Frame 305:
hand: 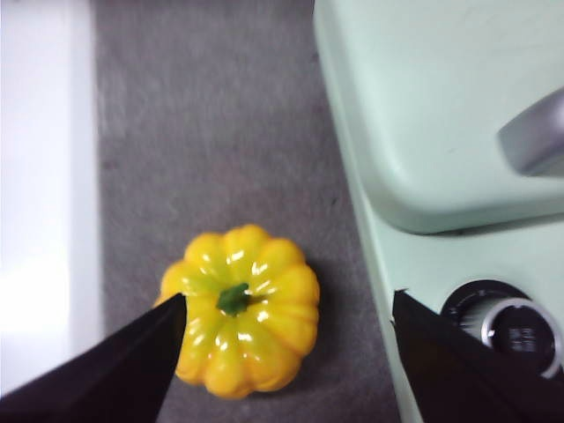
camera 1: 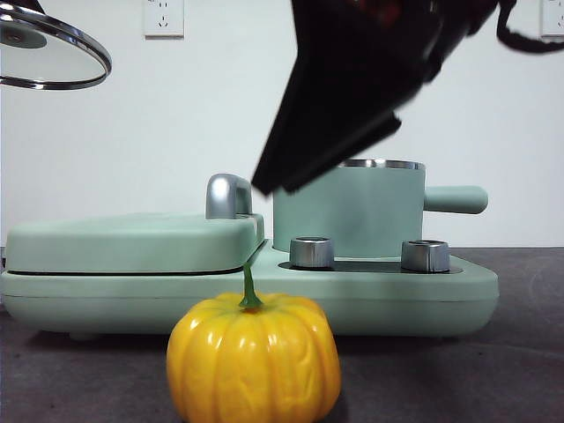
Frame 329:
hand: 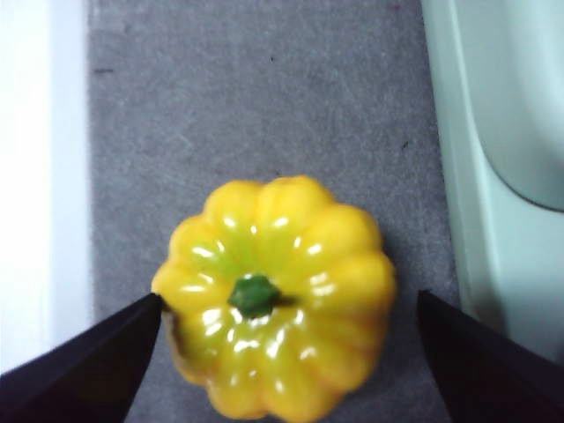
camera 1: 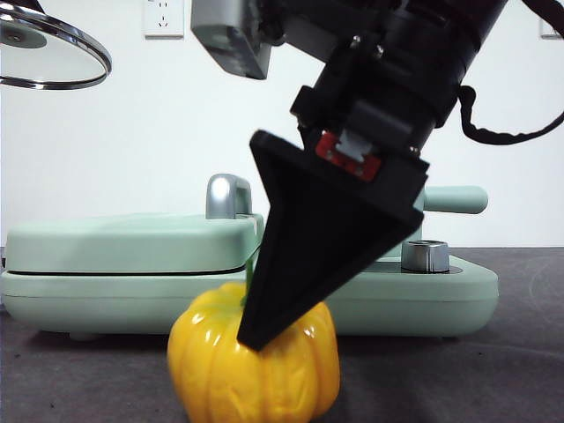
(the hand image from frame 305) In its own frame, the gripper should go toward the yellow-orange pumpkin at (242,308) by 0.02 m to the left and 0.03 m down.
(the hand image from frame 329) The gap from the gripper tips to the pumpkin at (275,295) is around 0.02 m.
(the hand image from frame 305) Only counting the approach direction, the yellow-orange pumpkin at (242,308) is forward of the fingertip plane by 0.05 m.
